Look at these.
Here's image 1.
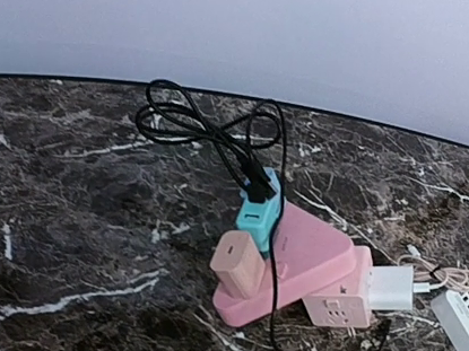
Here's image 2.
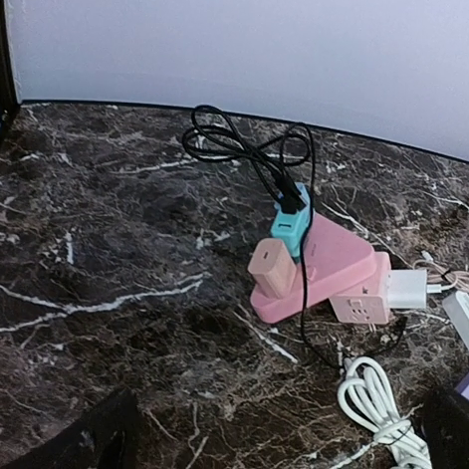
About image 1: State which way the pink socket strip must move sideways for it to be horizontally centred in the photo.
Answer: Left.
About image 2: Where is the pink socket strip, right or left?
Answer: Right.
